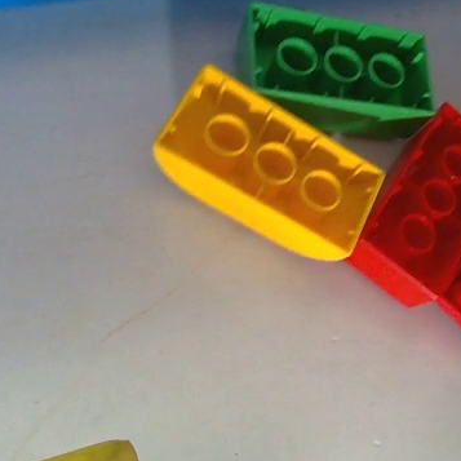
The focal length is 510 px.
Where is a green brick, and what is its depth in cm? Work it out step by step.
Position in the image: (349, 76)
Edge pixels: (239, 56), (432, 93)
Size in pixels = √((432 − 239)² + (93 − 56)²) = 197 px
True size ≈ 6.6 cm
Distance = focal length × true size ÷ size in pixels = 510 × 6.6 ÷ 197 = 17.1 cm
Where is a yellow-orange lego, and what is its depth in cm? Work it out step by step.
Position in the image: (236, 151)
Edge pixels: (173, 112), (361, 228)
Size in pixels = √((361 − 173)² + (228 − 112)²) = 221 px
True size ≈ 6.4 cm
Distance = focal length × true size ÷ size in pixels = 510 × 6.4 ÷ 221 = 14.8 cm
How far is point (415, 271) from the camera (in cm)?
15.7
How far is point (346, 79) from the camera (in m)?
0.16
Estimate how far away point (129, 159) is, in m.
0.16
